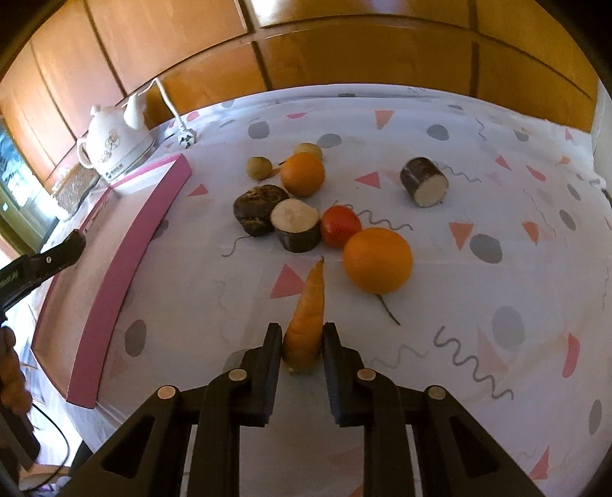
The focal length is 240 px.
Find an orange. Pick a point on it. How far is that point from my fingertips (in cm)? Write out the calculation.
Where the fingertips would meet: pixel (302, 331), depth ≈ 12.9 cm
Orange: pixel (377, 254), depth ≈ 11.7 cm
Forward = object depth − fingertip depth = 11.7 − 12.9 = -1.2 cm
Right of the fingertips ≈ 3.8 cm
Down from the fingertips ≈ -4.3 cm
Straight-line distance = √(forward² + right² + down²) = √((-1.2)² + 3.8² + (-4.3)²) = 5.9 cm
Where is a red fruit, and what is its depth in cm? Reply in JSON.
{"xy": [340, 223], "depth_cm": 14.7}
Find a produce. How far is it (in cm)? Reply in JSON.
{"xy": [253, 207], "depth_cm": 17.0}
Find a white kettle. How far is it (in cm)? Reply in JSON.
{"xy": [118, 142], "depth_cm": 31.0}
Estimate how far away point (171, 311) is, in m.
0.154
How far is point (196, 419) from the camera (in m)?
0.062
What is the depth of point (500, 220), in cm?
14.5
